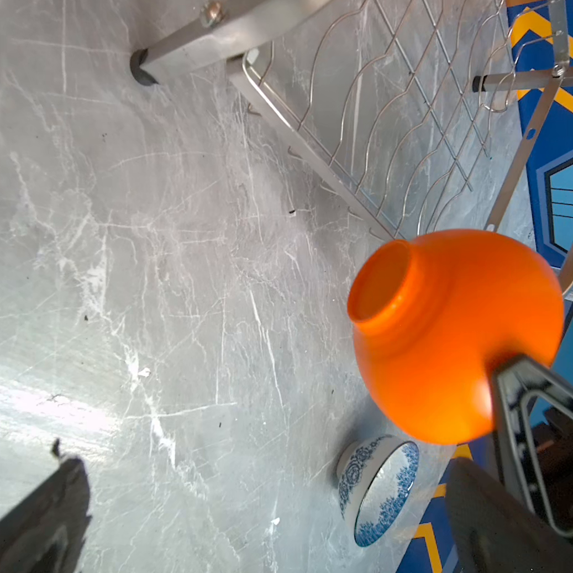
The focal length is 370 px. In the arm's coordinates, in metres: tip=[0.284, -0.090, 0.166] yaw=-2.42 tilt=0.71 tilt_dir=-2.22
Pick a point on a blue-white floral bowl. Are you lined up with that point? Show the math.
Blue-white floral bowl: at (377, 466)
Where the gripper would land if lowered vertically: (84, 290)
Gap right in the image: about 0.234 m
Gap up in the image: about -0.230 m
Image right, in the arm's axes = (cos(yaw), sin(yaw)) = (cos(-2.42), sin(-2.42)) = (-0.751, -0.661)
Image up, in the arm's axes = (-sin(yaw), cos(yaw)) = (0.661, -0.751)
Move = gap right * image right + gap up * image up = 0.234 * (-0.751, -0.661) + (-0.230) * (0.661, -0.751) = (-0.328, 0.018) m
New position = tip + move = (0.284, -0.090) + (-0.328, 0.018) = (-0.044, -0.072) m
Length of the move = sqrt((-0.328)^2 + 0.018^2) = 0.328 m
Lined up (within 0.02 m)? 0.328 >= 0.02, so no
